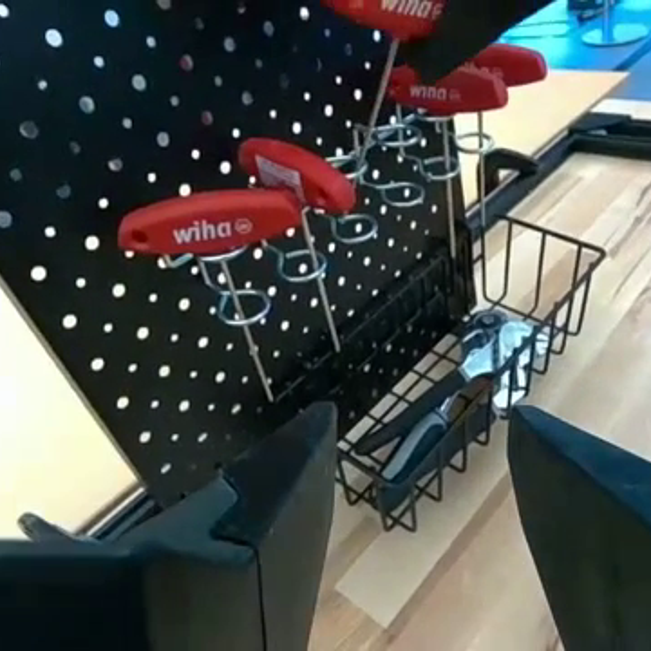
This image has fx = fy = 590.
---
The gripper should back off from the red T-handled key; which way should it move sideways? Left.
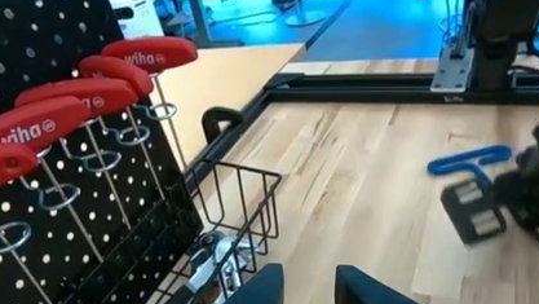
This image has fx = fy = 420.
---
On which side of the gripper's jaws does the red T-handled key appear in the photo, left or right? Left.
